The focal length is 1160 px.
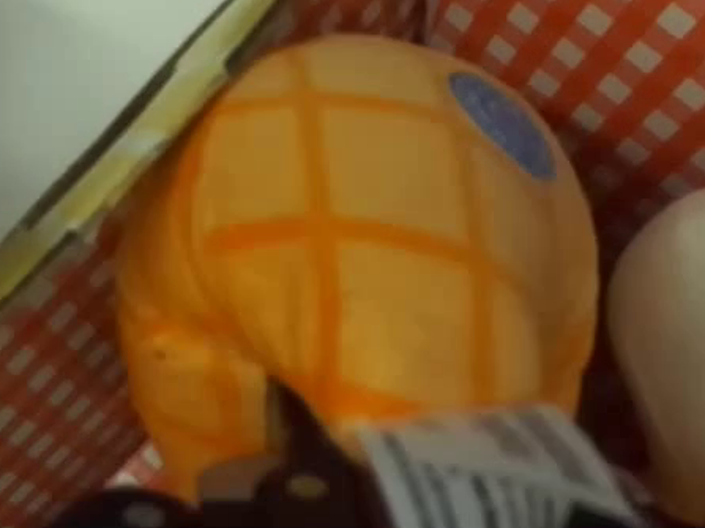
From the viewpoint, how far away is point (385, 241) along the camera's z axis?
14.3cm

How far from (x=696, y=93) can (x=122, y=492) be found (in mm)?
135

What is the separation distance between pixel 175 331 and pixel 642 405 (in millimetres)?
92

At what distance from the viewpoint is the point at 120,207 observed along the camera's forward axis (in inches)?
6.63

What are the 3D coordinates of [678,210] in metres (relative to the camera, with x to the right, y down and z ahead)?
(0.053, -0.009, 0.203)

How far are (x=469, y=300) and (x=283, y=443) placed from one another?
0.03 metres

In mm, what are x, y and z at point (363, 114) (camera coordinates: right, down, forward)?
(1, -19, 152)

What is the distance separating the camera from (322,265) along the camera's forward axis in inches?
5.57

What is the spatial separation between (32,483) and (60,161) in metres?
0.09

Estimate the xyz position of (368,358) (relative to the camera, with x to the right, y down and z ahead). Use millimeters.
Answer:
(2, 11, 138)

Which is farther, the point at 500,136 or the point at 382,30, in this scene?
the point at 382,30

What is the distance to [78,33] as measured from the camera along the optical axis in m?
0.29

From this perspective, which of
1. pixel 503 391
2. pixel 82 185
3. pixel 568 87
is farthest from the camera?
pixel 568 87

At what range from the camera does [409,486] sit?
12.0 centimetres

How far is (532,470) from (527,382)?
19 millimetres

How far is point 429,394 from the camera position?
0.451ft

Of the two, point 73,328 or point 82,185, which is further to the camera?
point 73,328

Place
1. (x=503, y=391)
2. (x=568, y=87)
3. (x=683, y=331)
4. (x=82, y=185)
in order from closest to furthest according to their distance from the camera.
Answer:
(x=503, y=391) → (x=82, y=185) → (x=683, y=331) → (x=568, y=87)

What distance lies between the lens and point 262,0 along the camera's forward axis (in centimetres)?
18.8

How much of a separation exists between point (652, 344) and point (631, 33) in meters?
0.05

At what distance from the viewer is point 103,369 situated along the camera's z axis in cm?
21.9

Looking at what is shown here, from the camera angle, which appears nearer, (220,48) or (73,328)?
(220,48)

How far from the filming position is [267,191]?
0.484 feet
